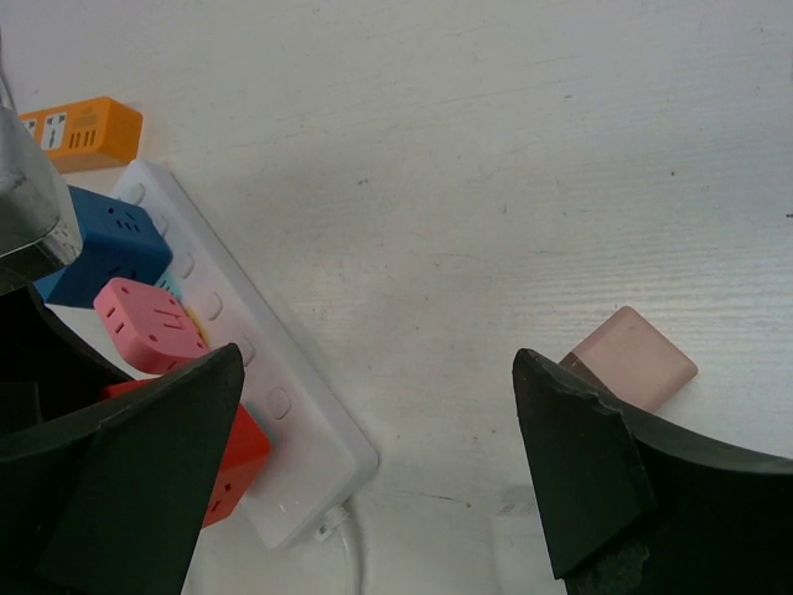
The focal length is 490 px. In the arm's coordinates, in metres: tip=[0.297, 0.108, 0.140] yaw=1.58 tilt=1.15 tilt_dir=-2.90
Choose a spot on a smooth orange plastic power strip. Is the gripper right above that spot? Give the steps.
Smooth orange plastic power strip: pixel (92, 133)
Spot straight below the gripper: (492, 378)
Gap right in the image: about -0.325 m
Gap up in the image: about 0.208 m
Image right, in the arm's axes = (cos(yaw), sin(yaw)) = (cos(1.58), sin(1.58)) = (-0.009, 1.000)
Image up, in the arm's axes = (-sin(yaw), cos(yaw)) = (-1.000, -0.009)
Move = gap right * image right + gap up * image up = -0.325 * (-0.009, 1.000) + 0.208 * (-1.000, -0.009) = (-0.205, -0.327) m
Goal = tip + move = (0.297, 0.108) + (-0.205, -0.327) = (0.092, -0.219) m
Distance to move = sqrt((-0.205)^2 + (-0.327)^2) = 0.386 m
Lined up (within 0.02 m)? 0.386 >= 0.02, so no
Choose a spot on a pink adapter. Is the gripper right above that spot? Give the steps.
Pink adapter: pixel (153, 331)
Spot straight below the gripper: (492, 378)
Gap right in the image: about -0.173 m
Gap up in the image: about 0.026 m
Image right, in the arm's axes = (cos(yaw), sin(yaw)) = (cos(1.58), sin(1.58)) = (-0.009, 1.000)
Image up, in the arm's axes = (-sin(yaw), cos(yaw)) = (-1.000, -0.009)
Move = gap right * image right + gap up * image up = -0.173 * (-0.009, 1.000) + 0.026 * (-1.000, -0.009) = (-0.024, -0.173) m
Goal = tip + move = (0.297, 0.108) + (-0.024, -0.173) = (0.273, -0.065) m
Distance to move = sqrt((-0.024)^2 + (-0.173)^2) = 0.175 m
Lined up (within 0.02 m)? 0.175 >= 0.02, so no
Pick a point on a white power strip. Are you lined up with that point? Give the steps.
White power strip: pixel (324, 459)
Spot straight below the gripper: (492, 378)
Gap right in the image: about -0.085 m
Gap up in the image: about -0.043 m
Image right, in the arm's axes = (cos(yaw), sin(yaw)) = (cos(1.58), sin(1.58)) = (-0.009, 1.000)
Image up, in the arm's axes = (-sin(yaw), cos(yaw)) = (-1.000, -0.009)
Move = gap right * image right + gap up * image up = -0.085 * (-0.009, 1.000) + (-0.043) * (-1.000, -0.009) = (0.044, -0.085) m
Goal = tip + move = (0.297, 0.108) + (0.044, -0.085) = (0.341, 0.023) m
Distance to move = sqrt(0.044^2 + (-0.085)^2) = 0.096 m
Lined up (within 0.02 m)? 0.096 >= 0.02, so no
